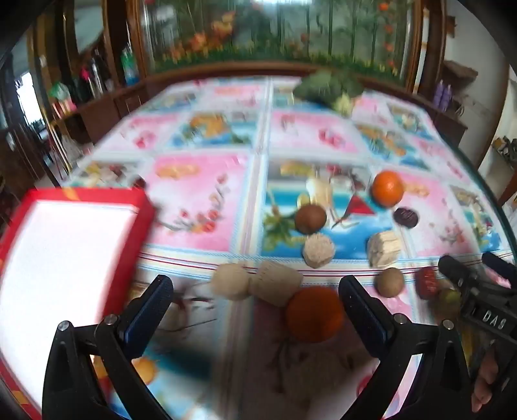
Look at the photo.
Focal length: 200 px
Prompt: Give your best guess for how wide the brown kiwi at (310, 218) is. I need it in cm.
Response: From the image, the width of the brown kiwi at (310, 218) is estimated at 2.6 centimeters.

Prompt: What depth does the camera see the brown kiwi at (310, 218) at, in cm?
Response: Along the camera's viewing axis, the brown kiwi at (310, 218) is 14.2 centimeters out.

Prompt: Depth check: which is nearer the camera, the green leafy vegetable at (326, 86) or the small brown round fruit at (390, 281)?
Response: In the comparison between the green leafy vegetable at (326, 86) and the small brown round fruit at (390, 281), the closer to the camera is the small brown round fruit.

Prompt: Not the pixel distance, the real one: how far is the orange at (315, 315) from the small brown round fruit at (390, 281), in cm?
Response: The 3D distance between the orange at (315, 315) and the small brown round fruit at (390, 281) comes to 6.2 centimeters.

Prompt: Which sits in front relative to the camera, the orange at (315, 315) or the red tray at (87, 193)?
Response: Of the two, the orange at (315, 315) and the red tray at (87, 193), the one nearest the camera is the orange.

